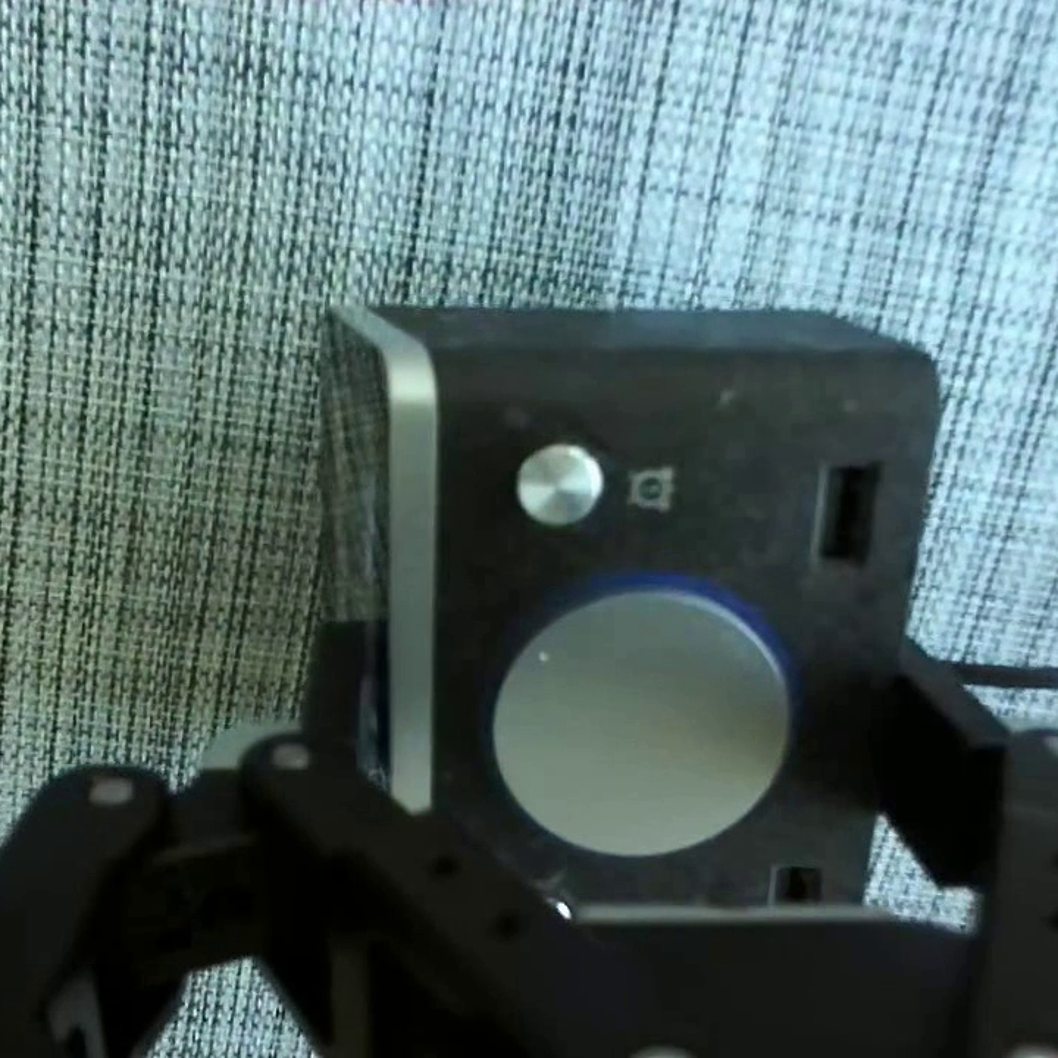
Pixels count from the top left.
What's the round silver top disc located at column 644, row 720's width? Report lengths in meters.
0.038 m

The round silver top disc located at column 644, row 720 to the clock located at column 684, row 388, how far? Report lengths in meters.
0.044 m

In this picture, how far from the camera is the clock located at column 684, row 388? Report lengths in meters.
0.133 m

